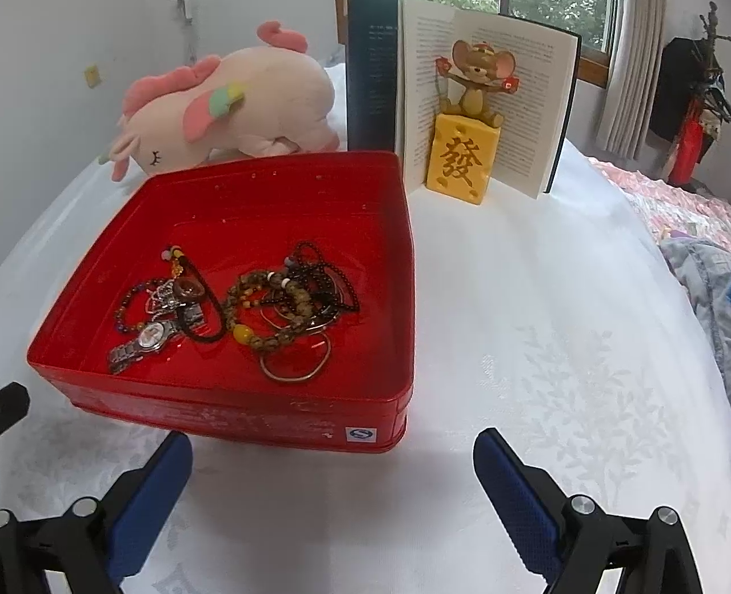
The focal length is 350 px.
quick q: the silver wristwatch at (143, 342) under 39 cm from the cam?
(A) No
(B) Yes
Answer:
(B) Yes
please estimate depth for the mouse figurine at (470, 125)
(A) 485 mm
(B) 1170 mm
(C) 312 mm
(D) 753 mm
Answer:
(C) 312 mm
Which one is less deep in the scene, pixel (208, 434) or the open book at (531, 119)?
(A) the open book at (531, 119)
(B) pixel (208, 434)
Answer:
(B) pixel (208, 434)
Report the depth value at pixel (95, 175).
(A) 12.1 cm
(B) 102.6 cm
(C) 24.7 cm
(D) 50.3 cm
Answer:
(D) 50.3 cm
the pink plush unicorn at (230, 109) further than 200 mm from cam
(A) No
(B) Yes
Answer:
(B) Yes
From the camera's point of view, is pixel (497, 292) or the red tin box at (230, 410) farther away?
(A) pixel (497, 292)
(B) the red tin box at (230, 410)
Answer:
(A) pixel (497, 292)
